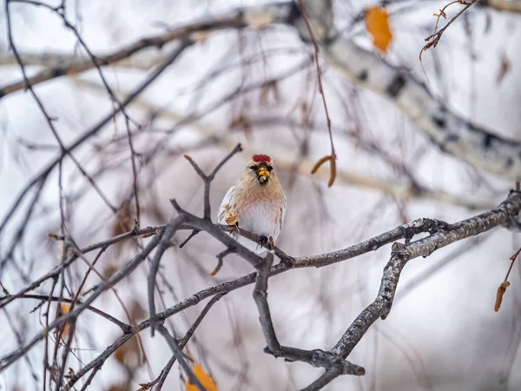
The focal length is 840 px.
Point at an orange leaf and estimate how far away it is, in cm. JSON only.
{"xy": [379, 27], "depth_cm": 78.6}
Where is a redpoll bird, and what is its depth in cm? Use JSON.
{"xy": [255, 203], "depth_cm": 80.8}
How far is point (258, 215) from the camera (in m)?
0.81
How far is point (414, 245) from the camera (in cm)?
65.7
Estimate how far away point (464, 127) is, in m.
0.89
